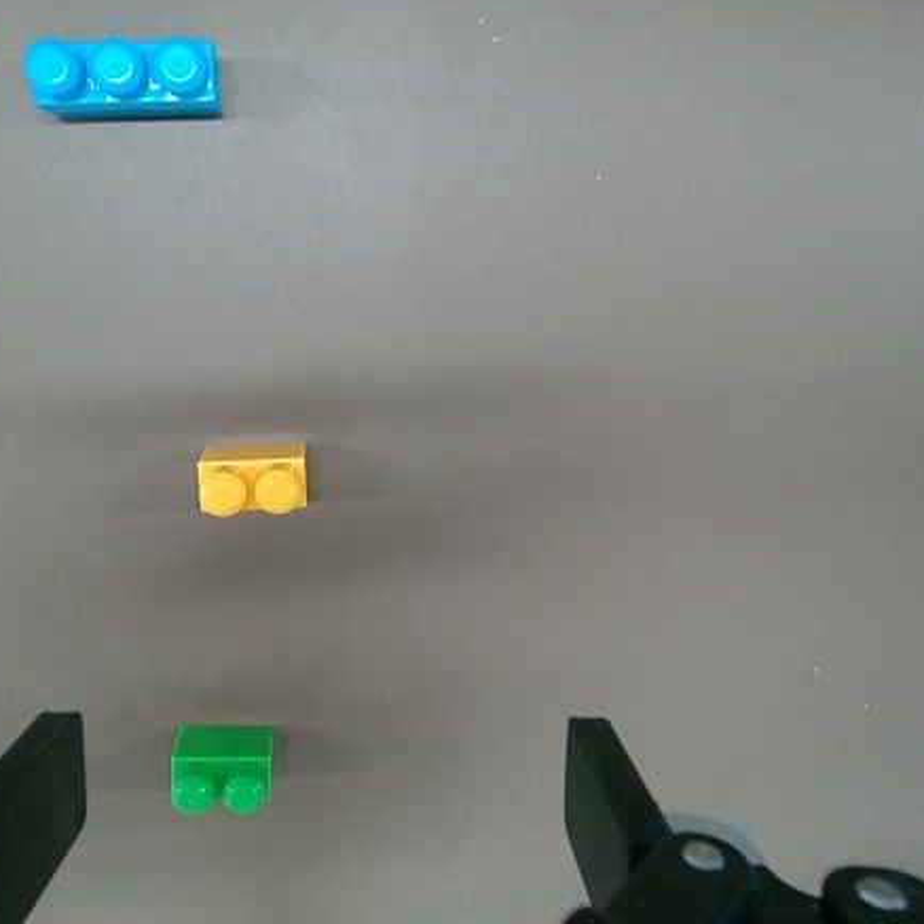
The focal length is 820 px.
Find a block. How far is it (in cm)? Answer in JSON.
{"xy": [113, 79], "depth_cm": 41.7}
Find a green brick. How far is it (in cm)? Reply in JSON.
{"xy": [220, 764], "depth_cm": 51.8}
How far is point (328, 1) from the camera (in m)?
0.462
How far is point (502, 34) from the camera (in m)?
0.475
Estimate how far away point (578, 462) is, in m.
0.537
